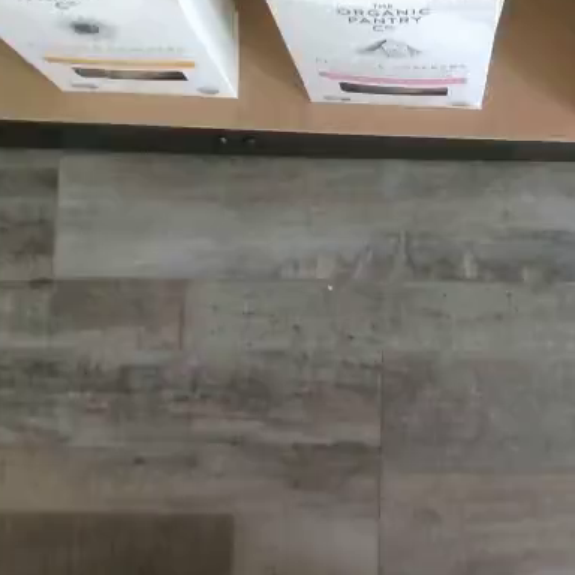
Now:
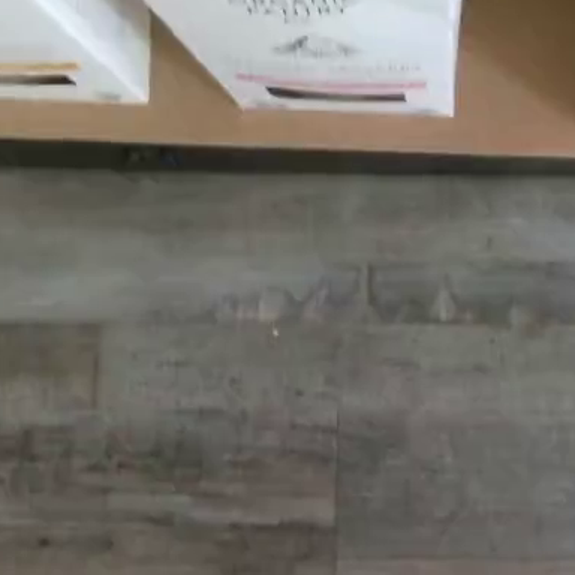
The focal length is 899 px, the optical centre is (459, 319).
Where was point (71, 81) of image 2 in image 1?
[184, 77]
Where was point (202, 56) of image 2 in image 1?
[298, 56]
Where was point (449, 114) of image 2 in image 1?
[478, 107]
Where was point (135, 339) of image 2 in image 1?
[215, 293]
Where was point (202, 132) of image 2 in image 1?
[280, 121]
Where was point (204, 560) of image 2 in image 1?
[272, 474]
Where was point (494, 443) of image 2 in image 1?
[510, 378]
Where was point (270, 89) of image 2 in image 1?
[342, 84]
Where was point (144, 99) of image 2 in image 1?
[234, 94]
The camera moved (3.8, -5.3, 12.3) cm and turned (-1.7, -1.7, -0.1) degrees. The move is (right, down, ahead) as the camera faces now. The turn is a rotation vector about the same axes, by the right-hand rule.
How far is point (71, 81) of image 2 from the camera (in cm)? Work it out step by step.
Match in image 1: (184, 77)
Lens distortion: small
Corrected for the turn = (184, 77) rotated by (1.7, 1.7, 0.1) degrees = (211, 50)
Disparity in x = 211 − 71 = 140 px
Pixels from centre = 211 − 459 = -248 px
Depth = (focal length × move right − pixels from centre × move ahead) ÷ disparity = (899 × 3.8 − (-248) × 12.3) ÷ 140 = (3416.2 − (-3050.4)) ÷ 140 = 6466.6 ÷ 140 = 46.2 cm
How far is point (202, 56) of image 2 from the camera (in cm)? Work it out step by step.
Match in image 1: (298, 56)
Lens distortion: small
Corrected for the turn = (298, 56) rotated by (1.7, 1.7, 0.1) degrees = (325, 28)
Disparity in x = 325 − 202 = 123 px
Pixels from centre = 325 − 459 = -134 px
Depth = (focal length × move right − pixels from centre × move ahead) ÷ disparity = (899 × 3.8 − (-134) × 12.3) ÷ 123 = (3416.2 − (-1648.2)) ÷ 123 = 5064.4 ÷ 123 = 41.2 cm
